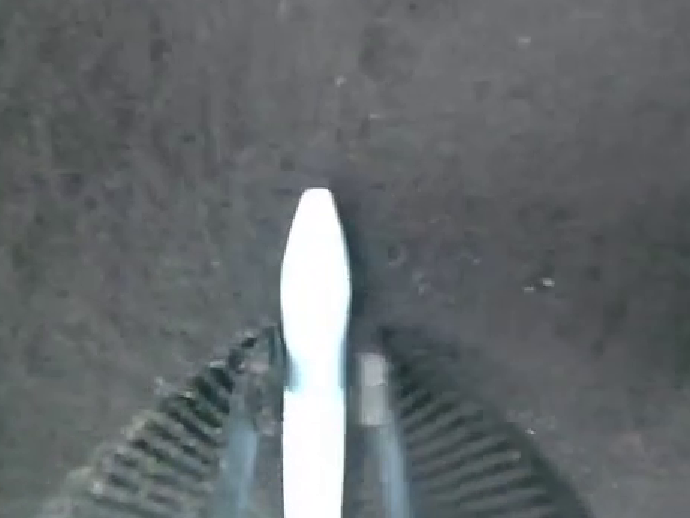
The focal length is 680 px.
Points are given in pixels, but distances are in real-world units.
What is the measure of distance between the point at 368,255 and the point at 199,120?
0.037m

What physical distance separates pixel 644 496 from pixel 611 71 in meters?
0.087

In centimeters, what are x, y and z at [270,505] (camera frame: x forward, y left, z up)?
(13.7, 1.5, -5.0)

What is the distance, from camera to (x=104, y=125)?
114 mm

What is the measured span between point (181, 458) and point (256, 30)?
66 millimetres

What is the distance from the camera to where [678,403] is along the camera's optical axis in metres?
0.132

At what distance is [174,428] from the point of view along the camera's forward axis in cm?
9.8

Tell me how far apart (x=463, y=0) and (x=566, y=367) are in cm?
6.9

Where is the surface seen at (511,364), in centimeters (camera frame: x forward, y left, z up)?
(12.9, -3.1, -2.0)

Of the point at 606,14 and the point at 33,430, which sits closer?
the point at 606,14

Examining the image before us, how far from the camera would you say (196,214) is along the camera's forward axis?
0.392 feet

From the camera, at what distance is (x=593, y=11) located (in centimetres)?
10.5

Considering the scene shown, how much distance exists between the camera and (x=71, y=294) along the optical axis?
126mm

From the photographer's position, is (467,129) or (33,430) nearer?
(467,129)

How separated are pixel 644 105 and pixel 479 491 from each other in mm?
67

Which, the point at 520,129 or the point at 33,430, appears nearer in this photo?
the point at 520,129

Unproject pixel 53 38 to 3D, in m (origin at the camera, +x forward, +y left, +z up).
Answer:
(0.109, 0.047, 0.035)

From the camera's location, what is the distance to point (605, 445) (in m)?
0.137

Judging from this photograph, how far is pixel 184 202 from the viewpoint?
0.119 metres

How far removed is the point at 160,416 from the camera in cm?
10.0

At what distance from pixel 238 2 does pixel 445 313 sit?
0.211ft
